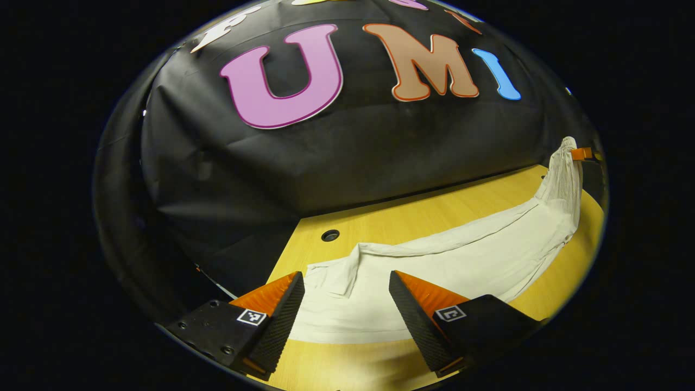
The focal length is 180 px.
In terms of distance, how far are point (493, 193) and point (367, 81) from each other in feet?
1.526

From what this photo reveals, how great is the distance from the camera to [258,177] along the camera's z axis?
0.413 m

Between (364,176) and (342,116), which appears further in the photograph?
(364,176)

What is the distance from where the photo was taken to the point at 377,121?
344 millimetres

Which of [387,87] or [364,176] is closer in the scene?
[387,87]

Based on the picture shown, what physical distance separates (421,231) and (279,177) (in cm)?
37.4

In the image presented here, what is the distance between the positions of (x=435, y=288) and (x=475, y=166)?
0.481 metres

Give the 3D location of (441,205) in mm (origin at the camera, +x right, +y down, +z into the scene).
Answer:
(251, 19, 410)

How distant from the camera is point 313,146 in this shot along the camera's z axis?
0.375 meters

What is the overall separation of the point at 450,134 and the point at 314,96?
1.117ft

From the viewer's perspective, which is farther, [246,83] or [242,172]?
[242,172]

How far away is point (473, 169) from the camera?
0.415 m

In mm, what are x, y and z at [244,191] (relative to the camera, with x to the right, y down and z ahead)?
(-288, -21, 430)

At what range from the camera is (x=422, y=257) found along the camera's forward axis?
28.1 centimetres

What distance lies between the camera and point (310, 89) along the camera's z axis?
0.951ft

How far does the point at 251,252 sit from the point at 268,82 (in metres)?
0.544

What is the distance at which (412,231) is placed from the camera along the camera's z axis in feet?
1.194

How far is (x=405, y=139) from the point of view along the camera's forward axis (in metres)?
0.371

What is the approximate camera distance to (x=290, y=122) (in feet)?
1.093

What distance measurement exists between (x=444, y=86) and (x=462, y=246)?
1.334ft

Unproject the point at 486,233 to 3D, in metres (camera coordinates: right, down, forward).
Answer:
(0.248, 0.071, 0.230)
